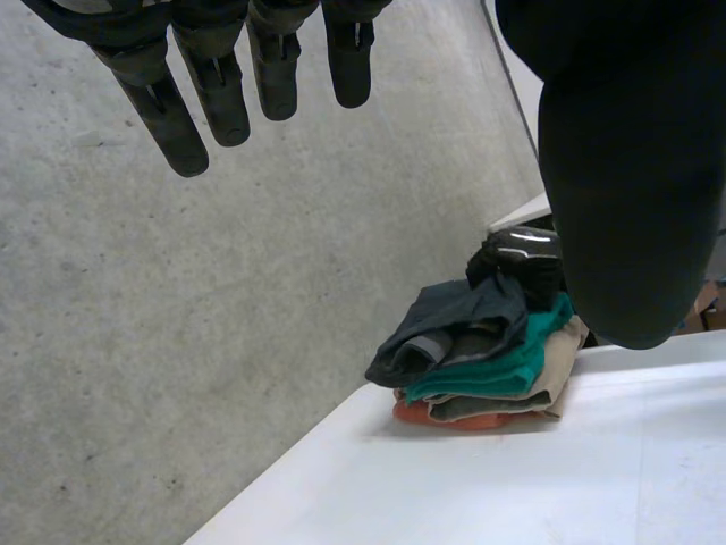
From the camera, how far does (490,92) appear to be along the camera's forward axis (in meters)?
2.197

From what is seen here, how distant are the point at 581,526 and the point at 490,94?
2179 millimetres

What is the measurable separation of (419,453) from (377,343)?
18.25 inches

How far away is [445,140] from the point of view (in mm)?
1617

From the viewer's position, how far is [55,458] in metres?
0.517

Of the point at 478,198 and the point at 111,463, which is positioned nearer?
the point at 111,463

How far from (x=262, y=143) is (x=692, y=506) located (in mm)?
857

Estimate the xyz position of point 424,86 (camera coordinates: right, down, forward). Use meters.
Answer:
(0.218, -0.682, 1.597)

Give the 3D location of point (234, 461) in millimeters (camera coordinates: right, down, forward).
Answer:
(-202, 288, 690)

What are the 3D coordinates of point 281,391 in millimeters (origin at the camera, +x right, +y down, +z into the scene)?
(-147, 205, 795)

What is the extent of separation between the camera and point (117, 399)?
1.918 ft

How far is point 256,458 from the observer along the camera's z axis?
28.40 inches

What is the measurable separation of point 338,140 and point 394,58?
0.546m

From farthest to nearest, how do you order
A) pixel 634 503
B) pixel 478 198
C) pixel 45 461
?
1. pixel 478 198
2. pixel 45 461
3. pixel 634 503

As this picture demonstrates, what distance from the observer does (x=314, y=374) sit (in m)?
0.865

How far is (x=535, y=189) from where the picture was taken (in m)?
2.427

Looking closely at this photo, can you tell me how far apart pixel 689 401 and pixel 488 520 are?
0.836ft

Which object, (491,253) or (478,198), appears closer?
(491,253)

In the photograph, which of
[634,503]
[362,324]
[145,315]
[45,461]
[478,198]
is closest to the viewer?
[634,503]

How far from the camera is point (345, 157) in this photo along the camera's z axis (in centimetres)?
111.7

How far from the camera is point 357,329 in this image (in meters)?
0.997

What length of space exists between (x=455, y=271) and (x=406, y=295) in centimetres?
31.5

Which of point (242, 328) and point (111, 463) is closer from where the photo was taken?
point (111, 463)
